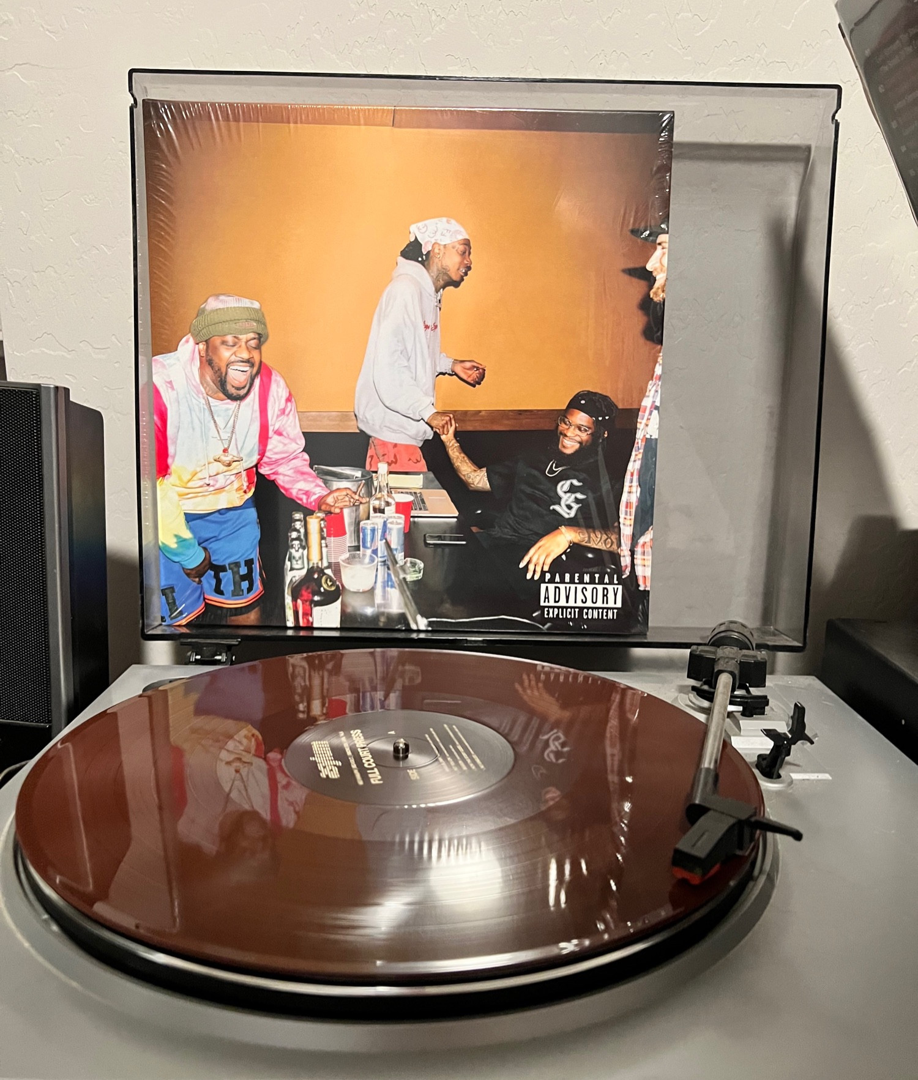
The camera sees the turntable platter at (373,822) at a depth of 47 cm.
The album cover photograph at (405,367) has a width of 31 cm.
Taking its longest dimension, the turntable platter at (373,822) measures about 30 cm.
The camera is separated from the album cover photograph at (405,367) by 70 cm.
